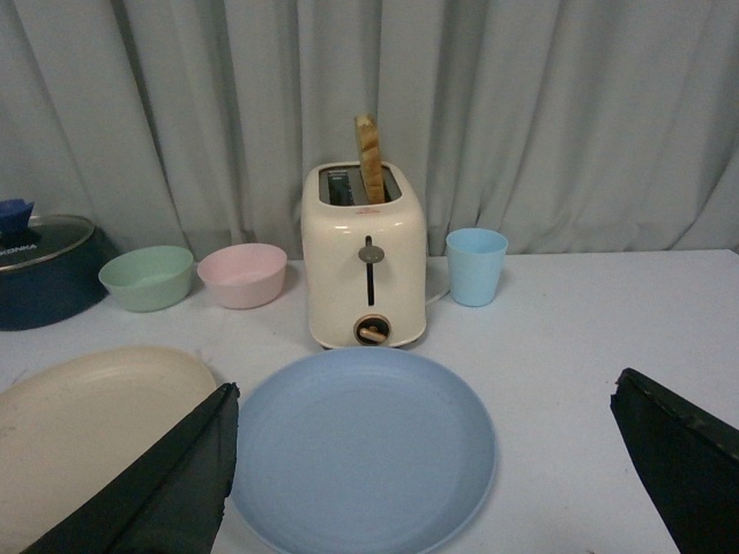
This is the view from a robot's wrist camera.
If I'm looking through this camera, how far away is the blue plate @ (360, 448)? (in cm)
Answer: Its depth is about 40.1 centimetres.
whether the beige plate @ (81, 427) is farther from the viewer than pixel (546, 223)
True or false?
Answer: False
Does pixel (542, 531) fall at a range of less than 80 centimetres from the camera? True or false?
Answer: True
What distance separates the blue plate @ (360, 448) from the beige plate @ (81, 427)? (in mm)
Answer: Somewhere around 266 millimetres.
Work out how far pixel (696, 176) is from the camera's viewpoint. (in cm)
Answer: Its depth is about 63.8 centimetres.
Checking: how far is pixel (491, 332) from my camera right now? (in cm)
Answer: The camera is 54.9 centimetres from pixel (491, 332).
